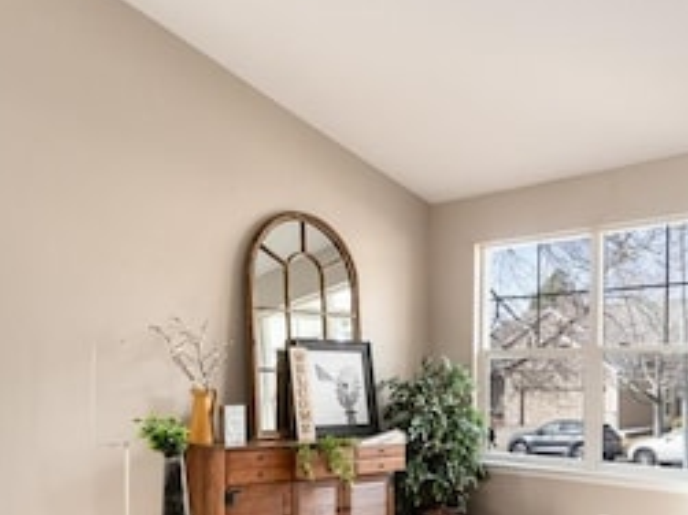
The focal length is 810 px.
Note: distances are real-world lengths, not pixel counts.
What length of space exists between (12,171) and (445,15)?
220 centimetres

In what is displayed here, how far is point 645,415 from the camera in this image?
15.1 feet

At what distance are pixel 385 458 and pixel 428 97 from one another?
2.15m

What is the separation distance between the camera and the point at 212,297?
4791 millimetres

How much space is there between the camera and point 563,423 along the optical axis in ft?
16.5

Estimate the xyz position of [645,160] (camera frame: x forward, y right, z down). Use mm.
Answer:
(4723, 1776, -556)

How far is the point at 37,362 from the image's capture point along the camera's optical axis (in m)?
4.12

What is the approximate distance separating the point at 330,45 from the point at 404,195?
1593 millimetres

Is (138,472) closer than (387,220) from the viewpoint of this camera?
Yes

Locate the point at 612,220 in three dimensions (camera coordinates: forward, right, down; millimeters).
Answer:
(4861, 1639, -213)

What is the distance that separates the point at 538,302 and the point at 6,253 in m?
3.14

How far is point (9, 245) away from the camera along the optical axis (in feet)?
13.5

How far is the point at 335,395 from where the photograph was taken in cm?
503

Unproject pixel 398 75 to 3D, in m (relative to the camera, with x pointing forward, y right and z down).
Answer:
(4.59, 0.32, -0.96)

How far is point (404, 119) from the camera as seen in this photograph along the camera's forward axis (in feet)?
16.4

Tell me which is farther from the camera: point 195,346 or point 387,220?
point 387,220

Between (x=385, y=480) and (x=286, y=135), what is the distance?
2232 millimetres

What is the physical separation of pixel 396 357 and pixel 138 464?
197 centimetres

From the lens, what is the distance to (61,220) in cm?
430

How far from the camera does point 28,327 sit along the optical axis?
162 inches

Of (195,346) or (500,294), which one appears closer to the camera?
(195,346)
